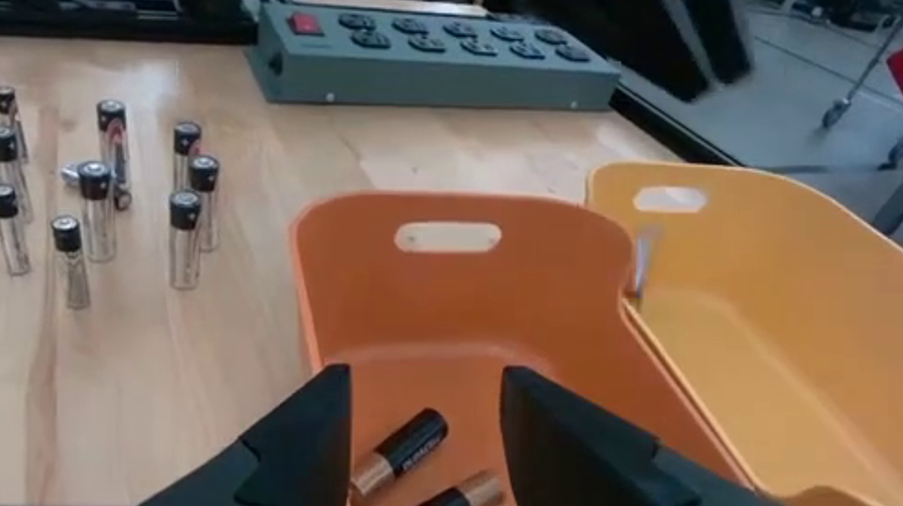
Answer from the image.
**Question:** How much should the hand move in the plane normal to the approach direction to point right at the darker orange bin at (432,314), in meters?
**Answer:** 0.016 to the right; 0.054 down

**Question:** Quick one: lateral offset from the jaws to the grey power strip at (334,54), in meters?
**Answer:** 0.040 to the left

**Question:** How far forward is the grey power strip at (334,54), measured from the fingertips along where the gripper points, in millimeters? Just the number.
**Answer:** 387

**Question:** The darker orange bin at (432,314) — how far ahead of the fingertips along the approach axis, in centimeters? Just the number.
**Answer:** 15.1

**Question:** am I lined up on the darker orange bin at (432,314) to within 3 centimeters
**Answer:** no

